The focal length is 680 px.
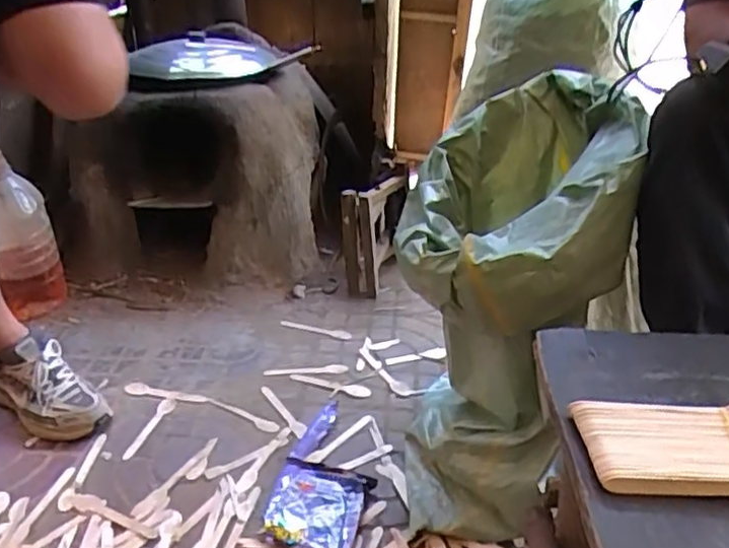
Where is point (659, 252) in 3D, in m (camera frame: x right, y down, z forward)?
(0.357, -0.026, 0.818)

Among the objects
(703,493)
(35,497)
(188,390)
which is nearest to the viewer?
(703,493)

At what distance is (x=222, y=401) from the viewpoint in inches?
47.94

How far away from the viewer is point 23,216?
1590 mm

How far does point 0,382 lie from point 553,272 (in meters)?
1.036

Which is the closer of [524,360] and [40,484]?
[524,360]

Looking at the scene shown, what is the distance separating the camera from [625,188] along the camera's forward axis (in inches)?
30.58

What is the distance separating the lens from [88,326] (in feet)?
4.930

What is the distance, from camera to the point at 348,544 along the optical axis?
0.940 metres

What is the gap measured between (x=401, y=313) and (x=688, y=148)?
760 millimetres

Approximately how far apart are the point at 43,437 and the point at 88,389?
4.20 inches

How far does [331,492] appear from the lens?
100.7 centimetres

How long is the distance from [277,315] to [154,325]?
270 mm

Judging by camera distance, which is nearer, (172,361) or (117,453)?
(117,453)

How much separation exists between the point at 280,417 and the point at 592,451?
2.477 feet

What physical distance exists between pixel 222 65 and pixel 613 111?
1035mm

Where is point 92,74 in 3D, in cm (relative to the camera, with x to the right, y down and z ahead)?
(-42.5, -31.2, 105.4)

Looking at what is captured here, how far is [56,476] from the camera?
1.097 metres

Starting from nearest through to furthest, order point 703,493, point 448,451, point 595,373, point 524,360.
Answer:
point 703,493 → point 595,373 → point 524,360 → point 448,451

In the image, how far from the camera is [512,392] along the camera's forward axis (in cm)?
90.1

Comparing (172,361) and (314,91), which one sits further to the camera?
(314,91)

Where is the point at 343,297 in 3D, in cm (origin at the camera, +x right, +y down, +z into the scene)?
(-4.7, 5.2, 148.7)

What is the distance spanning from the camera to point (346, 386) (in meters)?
1.240
